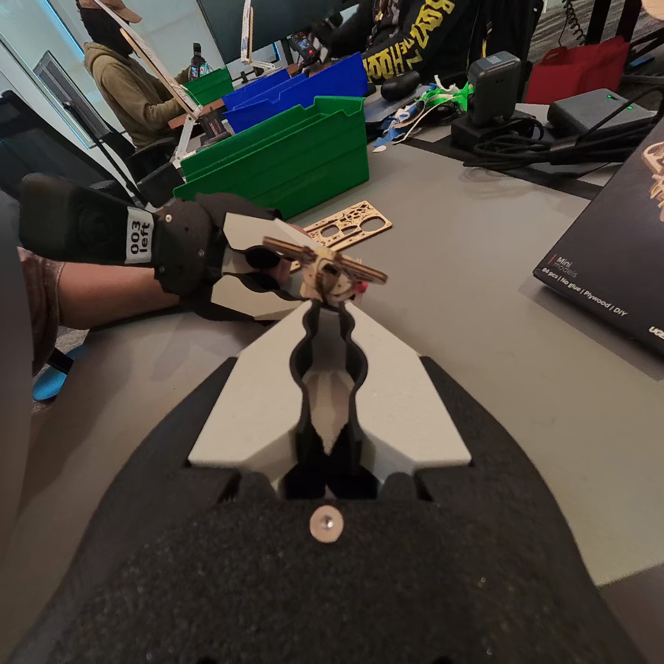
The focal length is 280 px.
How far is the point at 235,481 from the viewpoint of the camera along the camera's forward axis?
6.1cm

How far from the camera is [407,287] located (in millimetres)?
257

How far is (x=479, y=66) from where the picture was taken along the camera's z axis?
35.5 cm

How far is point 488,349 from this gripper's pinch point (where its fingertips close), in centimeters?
11.9

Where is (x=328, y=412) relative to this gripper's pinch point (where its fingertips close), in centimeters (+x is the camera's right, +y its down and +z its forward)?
(-0.2, 7.2, 4.5)

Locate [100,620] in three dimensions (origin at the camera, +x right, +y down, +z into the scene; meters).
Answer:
(-0.033, 0.041, 0.040)

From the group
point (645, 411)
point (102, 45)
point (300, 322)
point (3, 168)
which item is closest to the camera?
point (300, 322)

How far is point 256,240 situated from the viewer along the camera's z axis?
199mm

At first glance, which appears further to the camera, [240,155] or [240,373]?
[240,155]

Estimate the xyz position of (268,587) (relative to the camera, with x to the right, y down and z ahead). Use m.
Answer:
(-0.010, 0.039, 0.042)

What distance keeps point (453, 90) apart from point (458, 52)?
70.8cm

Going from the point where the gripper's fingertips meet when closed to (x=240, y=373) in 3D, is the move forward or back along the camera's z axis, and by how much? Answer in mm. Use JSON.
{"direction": "back", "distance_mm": 63}

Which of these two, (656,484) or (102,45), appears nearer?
(656,484)

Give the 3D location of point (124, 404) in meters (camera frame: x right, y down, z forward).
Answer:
(-0.202, 0.070, 0.270)

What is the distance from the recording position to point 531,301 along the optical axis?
0.207 m

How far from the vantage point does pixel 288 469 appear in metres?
0.076

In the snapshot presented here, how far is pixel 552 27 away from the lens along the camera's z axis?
288.2 cm

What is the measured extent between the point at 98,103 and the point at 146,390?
4.752 meters

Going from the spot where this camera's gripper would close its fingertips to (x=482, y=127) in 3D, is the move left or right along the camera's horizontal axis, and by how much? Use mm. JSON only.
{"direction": "right", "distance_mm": 205}

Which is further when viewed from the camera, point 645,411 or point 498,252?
point 498,252

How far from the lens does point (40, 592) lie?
0.577 ft

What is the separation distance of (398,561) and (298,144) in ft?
1.436

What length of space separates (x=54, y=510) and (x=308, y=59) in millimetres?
1244

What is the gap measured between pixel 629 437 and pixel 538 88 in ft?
8.123

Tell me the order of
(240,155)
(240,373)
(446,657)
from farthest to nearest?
1. (240,155)
2. (240,373)
3. (446,657)

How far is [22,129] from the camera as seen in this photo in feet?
3.473

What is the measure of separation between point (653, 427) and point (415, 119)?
57.2cm
